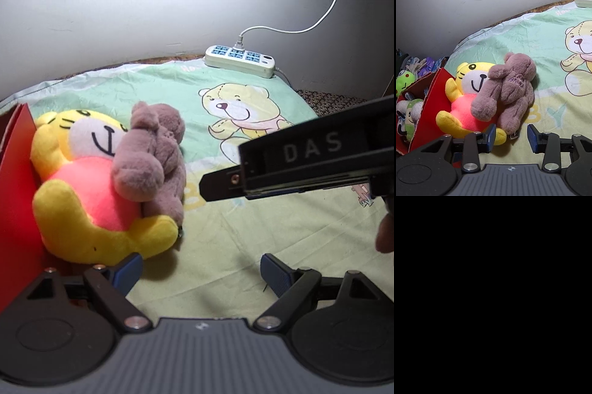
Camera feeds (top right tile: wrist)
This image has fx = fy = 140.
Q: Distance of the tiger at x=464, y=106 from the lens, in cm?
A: 24.8
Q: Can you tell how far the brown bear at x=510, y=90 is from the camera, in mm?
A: 231
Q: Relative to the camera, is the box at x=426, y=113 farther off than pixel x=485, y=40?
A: Nope
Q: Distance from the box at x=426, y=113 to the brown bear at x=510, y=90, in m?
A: 0.156
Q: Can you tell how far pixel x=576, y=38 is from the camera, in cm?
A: 26.7
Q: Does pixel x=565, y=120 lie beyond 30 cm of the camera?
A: Nope
